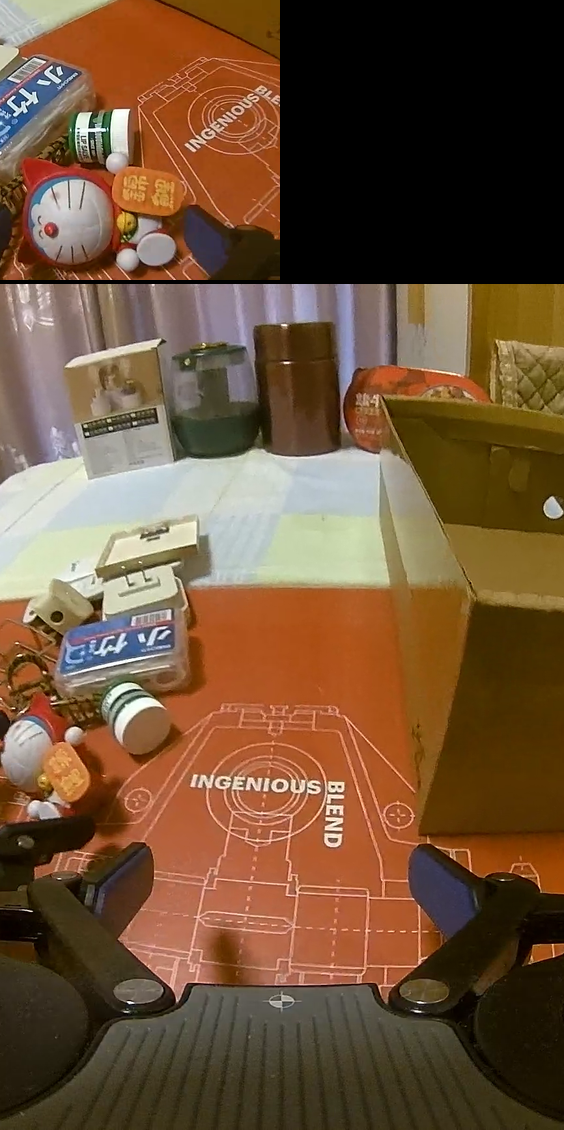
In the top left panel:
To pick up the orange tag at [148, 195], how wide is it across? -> 0.8 inches
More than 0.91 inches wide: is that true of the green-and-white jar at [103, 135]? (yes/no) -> yes
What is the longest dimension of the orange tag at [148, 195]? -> 1.3 inches
